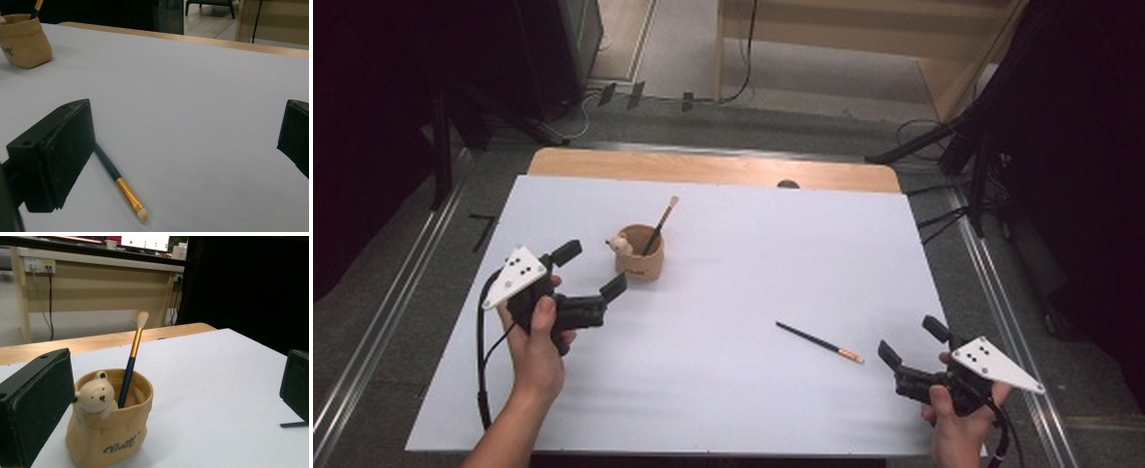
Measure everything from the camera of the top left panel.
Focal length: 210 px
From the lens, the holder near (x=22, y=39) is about 13.8 inches away.
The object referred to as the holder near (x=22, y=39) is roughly 4.1 inches long.
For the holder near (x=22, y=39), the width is 2.9 inches.
